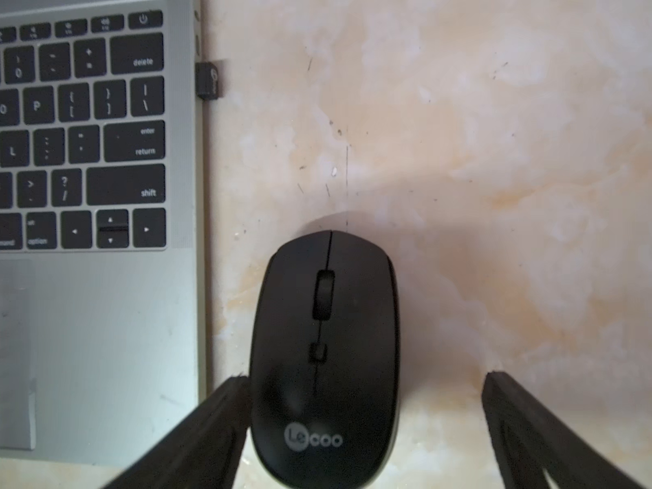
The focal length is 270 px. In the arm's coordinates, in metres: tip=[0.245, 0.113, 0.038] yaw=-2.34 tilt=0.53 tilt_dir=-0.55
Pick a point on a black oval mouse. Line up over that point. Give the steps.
Black oval mouse: pixel (326, 347)
Going straight down, the gripper lands at: (366, 396)
Offset right in the image ≈ -0.015 m
Offset up in the image ≈ 0.015 m
Image right, in the arm's axes = (cos(yaw), sin(yaw)) = (cos(-2.34), sin(-2.34)) = (-0.696, -0.718)
Image up, in the arm's axes = (-sin(yaw), cos(yaw)) = (0.718, -0.696)
Move = offset right × image right + offset up × image up = -0.015 × (-0.696, -0.718) + 0.015 × (0.718, -0.696) = (0.021, 0.000) m
Target = tip + move = (0.245, 0.113) + (0.021, 0.000) = (0.266, 0.113) m
Length of the move = √(0.021² + 0.000²) = 0.021 m
Lined up to begin with (within 0.02 m)? 0.021 ≥ 0.02, so no
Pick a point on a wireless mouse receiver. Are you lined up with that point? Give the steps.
Wireless mouse receiver: pixel (208, 80)
Going straight down, the gripper lands at: (366, 396)
Offset right in the image ≈ -0.079 m
Offset up in the image ≈ 0.121 m
Image right, in the arm's axes = (cos(yaw), sin(yaw)) = (cos(-2.34), sin(-2.34)) = (-0.696, -0.718)
Image up, in the arm's axes = (-sin(yaw), cos(yaw)) = (0.718, -0.696)
Move = offset right × image right + offset up × image up = -0.079 × (-0.696, -0.718) + 0.121 × (0.718, -0.696) = (0.142, -0.027) m
Target = tip + move = (0.245, 0.113) + (0.142, -0.027) = (0.387, 0.086) m
Length of the move = √(0.142² + (-0.027)²) = 0.145 m
Lined up (within 0.02 m)? 0.145 ≥ 0.02, so no
